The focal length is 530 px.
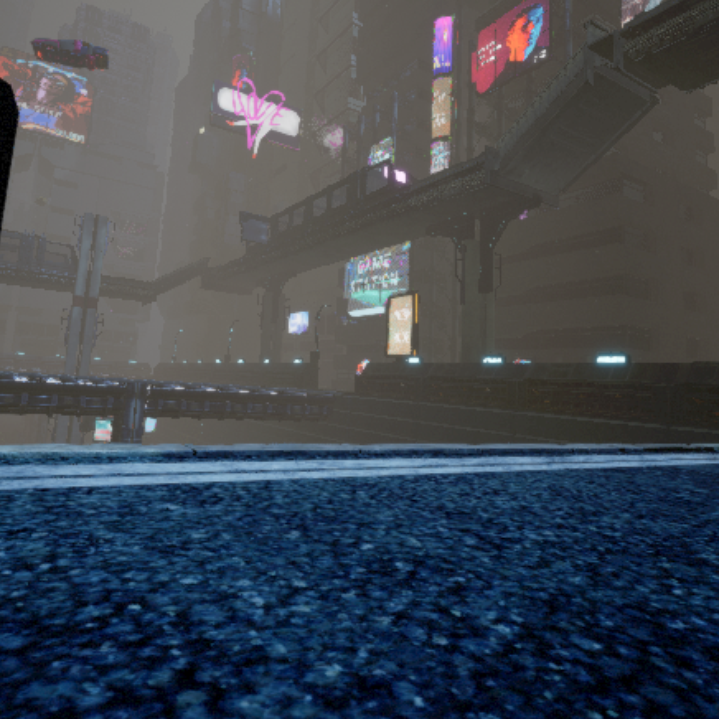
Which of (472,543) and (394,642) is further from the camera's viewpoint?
(472,543)

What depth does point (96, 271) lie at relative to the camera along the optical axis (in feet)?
154

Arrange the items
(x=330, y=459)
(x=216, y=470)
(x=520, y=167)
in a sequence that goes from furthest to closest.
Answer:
(x=520, y=167) > (x=330, y=459) > (x=216, y=470)

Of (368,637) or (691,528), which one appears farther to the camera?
(691,528)

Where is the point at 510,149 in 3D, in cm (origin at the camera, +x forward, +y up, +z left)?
(2601, 1045, -729)

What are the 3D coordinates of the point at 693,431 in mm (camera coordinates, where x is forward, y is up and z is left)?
(18502, -2102, -10388)

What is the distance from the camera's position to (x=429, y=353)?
1752 inches

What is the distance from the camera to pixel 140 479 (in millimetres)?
2335

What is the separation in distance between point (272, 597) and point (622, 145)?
135 ft

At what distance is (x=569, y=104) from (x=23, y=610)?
27619mm

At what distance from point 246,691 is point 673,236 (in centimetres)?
4086

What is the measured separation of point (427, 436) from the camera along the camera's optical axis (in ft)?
91.6

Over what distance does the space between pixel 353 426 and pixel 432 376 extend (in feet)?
23.3

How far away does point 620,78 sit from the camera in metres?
23.7

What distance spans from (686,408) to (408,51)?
145 ft

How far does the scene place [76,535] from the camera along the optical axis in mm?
1490

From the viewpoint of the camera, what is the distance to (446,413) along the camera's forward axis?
1063 inches

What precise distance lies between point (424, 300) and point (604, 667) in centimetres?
4570

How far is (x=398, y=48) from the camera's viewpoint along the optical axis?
49.3 m

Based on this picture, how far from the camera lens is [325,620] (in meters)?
1.13

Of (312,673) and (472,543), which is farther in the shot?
(472,543)

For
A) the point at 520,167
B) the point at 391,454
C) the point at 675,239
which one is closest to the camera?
the point at 391,454

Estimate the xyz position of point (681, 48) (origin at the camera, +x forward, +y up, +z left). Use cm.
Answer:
(2074, 1208, -1229)
